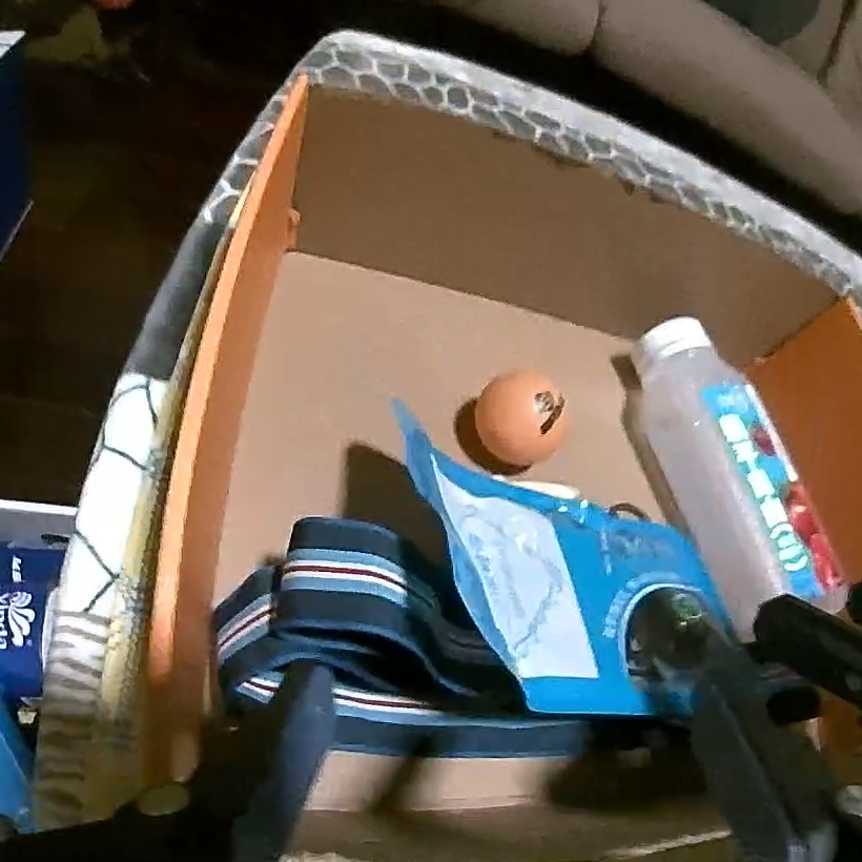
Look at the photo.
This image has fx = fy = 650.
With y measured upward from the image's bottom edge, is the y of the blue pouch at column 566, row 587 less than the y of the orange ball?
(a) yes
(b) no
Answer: (a) yes
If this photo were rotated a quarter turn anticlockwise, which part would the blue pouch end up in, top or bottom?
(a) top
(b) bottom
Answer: (a) top
